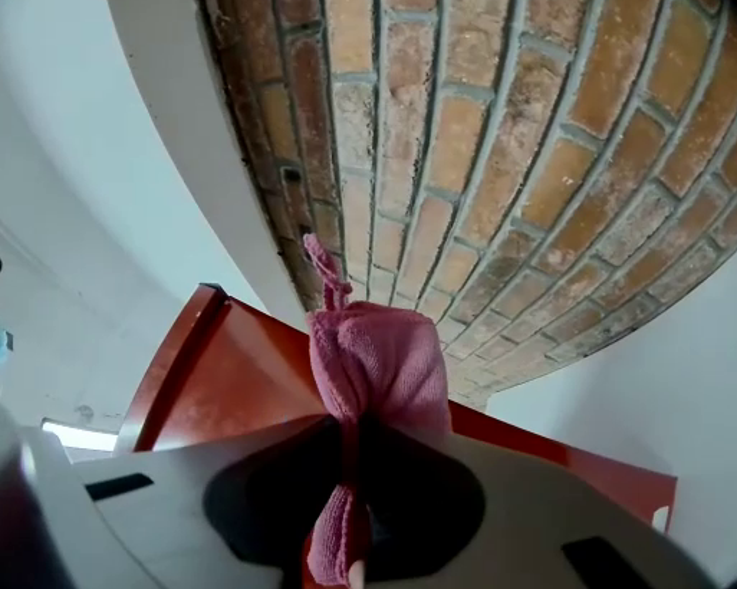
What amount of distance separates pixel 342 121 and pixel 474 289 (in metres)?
0.320

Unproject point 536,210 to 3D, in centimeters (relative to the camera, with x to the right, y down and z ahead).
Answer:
(19.7, -10.0, 21.6)

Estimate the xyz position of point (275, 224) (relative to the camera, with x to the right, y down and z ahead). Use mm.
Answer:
(-202, -155, 441)

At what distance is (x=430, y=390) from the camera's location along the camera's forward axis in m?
0.111

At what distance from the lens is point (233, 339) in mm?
135

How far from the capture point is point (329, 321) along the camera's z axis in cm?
11.5

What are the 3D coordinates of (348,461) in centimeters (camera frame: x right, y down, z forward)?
(-0.9, 8.7, 9.5)

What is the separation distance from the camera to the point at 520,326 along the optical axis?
1.215ft

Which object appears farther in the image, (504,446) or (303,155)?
(303,155)

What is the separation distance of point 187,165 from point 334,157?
19.1 cm

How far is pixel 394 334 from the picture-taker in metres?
0.116

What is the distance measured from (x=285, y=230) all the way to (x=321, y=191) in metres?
0.158

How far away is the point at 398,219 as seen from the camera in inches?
12.47

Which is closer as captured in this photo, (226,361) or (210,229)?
(226,361)

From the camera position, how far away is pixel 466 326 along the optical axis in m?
0.449

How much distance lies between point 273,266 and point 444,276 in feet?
1.151

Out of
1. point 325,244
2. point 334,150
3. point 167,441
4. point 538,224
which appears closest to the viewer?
point 167,441

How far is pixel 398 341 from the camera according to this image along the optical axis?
4.55 inches

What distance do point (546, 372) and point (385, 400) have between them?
1.794 feet

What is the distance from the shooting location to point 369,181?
28.5 cm

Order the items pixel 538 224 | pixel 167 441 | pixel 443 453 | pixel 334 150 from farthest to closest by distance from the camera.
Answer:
pixel 334 150 → pixel 538 224 → pixel 167 441 → pixel 443 453

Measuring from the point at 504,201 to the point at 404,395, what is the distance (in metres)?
0.247

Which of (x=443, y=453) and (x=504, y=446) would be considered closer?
(x=443, y=453)
